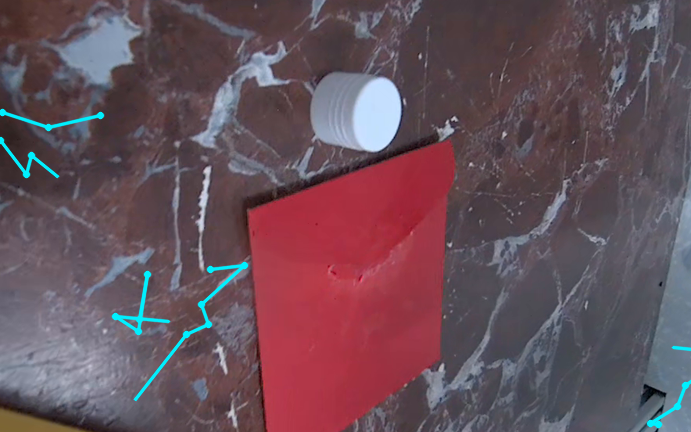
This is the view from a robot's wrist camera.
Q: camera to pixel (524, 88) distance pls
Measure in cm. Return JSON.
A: {"value_cm": 28.6}
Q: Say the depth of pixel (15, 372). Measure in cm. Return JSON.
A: {"value_cm": 13.2}
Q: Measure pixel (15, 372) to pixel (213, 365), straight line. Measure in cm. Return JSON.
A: {"value_cm": 6.3}
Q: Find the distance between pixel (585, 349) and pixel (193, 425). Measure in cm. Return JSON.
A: {"value_cm": 35.9}
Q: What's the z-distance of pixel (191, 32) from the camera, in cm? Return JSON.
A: {"value_cm": 14.6}
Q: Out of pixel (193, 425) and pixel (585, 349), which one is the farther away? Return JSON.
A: {"value": "pixel (585, 349)"}
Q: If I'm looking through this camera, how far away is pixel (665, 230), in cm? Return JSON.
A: {"value_cm": 52.7}
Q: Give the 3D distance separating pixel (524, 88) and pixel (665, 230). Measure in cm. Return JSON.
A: {"value_cm": 32.4}
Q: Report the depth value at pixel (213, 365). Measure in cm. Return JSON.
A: {"value_cm": 17.8}
